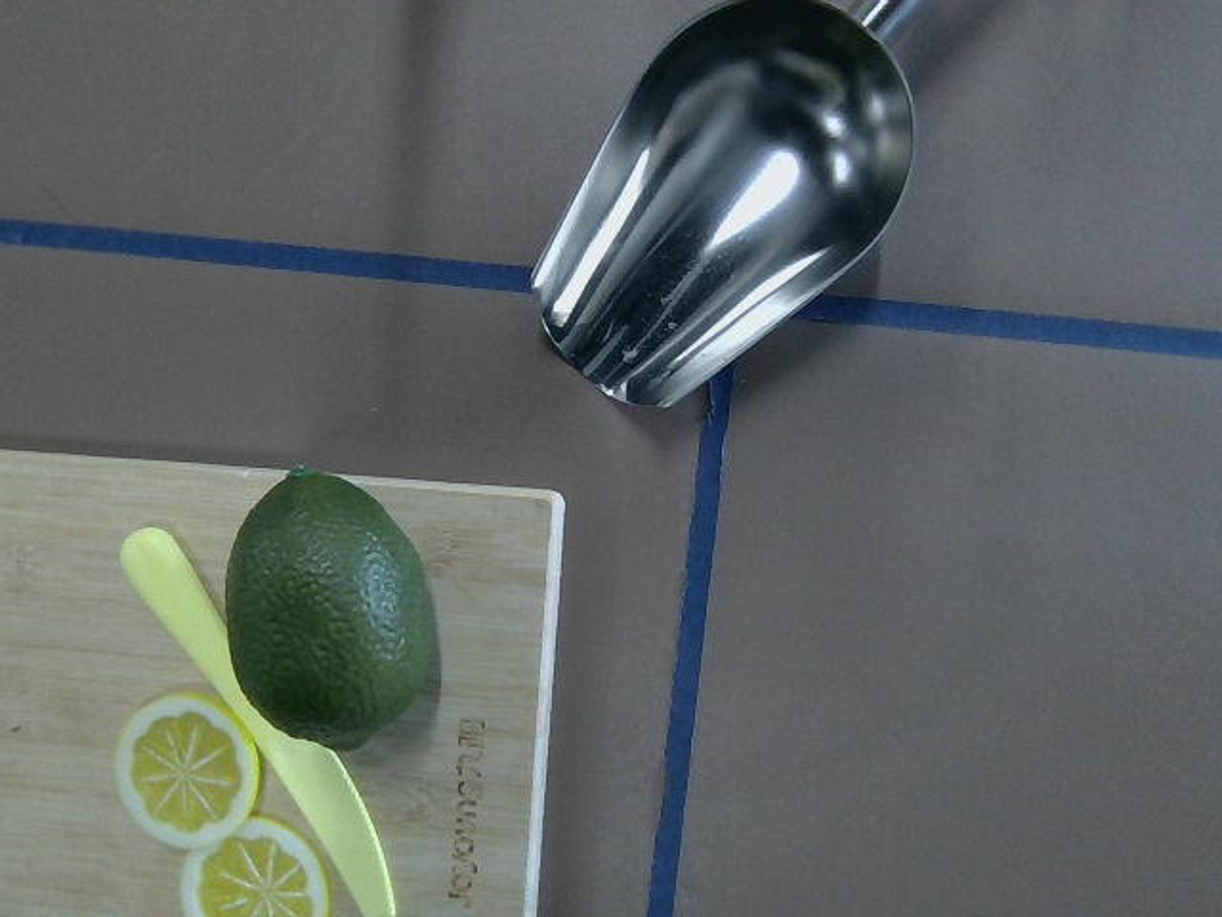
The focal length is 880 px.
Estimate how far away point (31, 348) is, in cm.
35.7
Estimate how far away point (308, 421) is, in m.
0.349
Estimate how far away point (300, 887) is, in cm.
33.3
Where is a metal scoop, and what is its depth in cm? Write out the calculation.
Location: (749, 172)
Edges: (620, 112), (857, 257)
Span in the image = sqrt((857 - 620)**2 + (257 - 112)**2) = 278 px
Physical span ~ 9.5 cm
Distance from the camera = focal length * physical span / span in the image = 880 * 9.5 / 278 = 30.1 cm
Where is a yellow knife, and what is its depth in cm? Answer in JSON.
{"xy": [312, 772], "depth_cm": 33.1}
